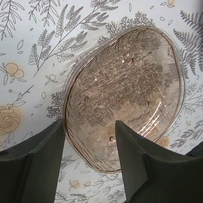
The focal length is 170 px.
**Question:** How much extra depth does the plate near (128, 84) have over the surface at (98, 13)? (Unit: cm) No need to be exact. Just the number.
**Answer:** 4

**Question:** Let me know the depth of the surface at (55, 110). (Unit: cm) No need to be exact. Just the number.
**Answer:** 17

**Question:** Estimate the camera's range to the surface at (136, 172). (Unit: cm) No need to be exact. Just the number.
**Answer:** 8

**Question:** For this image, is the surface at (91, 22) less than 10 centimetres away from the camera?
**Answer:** no

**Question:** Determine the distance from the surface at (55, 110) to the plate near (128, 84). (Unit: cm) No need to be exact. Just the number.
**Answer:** 9

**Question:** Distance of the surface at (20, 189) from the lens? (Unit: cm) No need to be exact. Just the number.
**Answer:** 6

